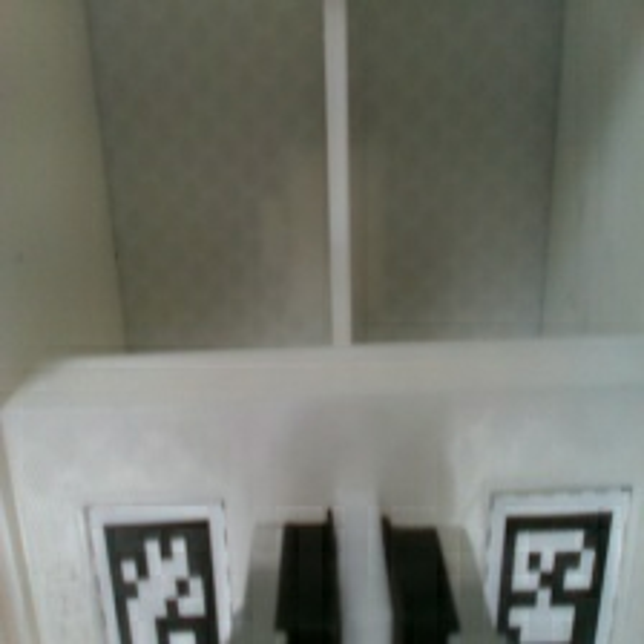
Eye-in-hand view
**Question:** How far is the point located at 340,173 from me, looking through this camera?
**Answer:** About 4.9 inches.

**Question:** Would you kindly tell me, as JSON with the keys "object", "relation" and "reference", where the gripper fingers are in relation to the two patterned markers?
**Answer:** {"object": "gripper fingers", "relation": "between", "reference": "the two patterned markers"}

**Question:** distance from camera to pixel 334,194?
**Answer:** About 4.9 inches from the camera.

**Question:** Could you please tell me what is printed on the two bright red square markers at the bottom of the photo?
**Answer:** The markers are actually black and white rather than red, and they show blocky, pixel-like patterns.

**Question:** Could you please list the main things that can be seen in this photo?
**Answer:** The photo shows a white compartment with a vertical divider, a white front panel, two black-and-white patterned markers and a pair of dark gripper fingers.

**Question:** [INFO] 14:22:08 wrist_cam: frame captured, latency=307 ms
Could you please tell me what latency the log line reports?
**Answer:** The log line reports a latency of 307 ms.

